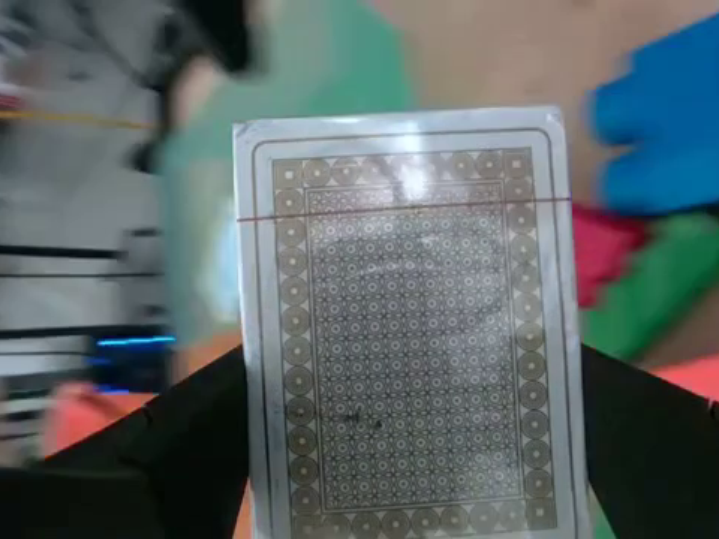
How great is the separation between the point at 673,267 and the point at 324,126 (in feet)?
0.47

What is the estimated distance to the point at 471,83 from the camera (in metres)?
0.27

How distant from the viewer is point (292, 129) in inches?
3.58

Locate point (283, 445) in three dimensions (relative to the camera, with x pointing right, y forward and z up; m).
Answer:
(-0.013, 0.085, -0.031)

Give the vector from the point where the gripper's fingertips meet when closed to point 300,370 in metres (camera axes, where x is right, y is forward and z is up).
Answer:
(-0.021, -0.023, 0.002)

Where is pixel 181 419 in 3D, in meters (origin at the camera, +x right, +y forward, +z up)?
(-0.026, 0.070, -0.022)

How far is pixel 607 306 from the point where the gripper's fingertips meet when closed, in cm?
11.4

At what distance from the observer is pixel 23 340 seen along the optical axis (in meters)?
2.39

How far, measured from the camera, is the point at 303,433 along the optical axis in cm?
8.5

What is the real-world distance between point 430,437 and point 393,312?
0.02 meters

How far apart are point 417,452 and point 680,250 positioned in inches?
5.32

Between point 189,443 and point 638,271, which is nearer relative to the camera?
point 189,443

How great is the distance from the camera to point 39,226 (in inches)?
136.74

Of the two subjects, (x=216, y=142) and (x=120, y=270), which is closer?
(x=216, y=142)

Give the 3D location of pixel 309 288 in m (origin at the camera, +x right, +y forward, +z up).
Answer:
(-0.009, 0.088, -0.003)

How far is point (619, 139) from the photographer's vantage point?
7.54 inches

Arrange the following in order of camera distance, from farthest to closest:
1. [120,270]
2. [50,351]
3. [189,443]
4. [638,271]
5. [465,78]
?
[120,270] > [50,351] > [465,78] > [638,271] > [189,443]

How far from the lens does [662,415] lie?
71 mm

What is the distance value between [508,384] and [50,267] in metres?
3.17

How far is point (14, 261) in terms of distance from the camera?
256.8 centimetres

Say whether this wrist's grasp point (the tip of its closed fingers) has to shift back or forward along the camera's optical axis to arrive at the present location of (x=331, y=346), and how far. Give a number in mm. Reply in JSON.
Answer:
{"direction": "back", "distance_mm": 22}

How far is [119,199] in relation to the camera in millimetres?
3181

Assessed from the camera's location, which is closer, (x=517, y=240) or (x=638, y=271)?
(x=517, y=240)

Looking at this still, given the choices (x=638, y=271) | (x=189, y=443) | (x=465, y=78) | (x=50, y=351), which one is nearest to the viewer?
(x=189, y=443)

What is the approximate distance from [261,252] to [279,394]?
26 millimetres

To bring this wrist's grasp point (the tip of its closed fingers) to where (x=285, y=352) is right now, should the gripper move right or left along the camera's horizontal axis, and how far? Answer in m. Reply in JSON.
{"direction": "left", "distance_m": 0.024}

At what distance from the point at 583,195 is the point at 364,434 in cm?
18.2
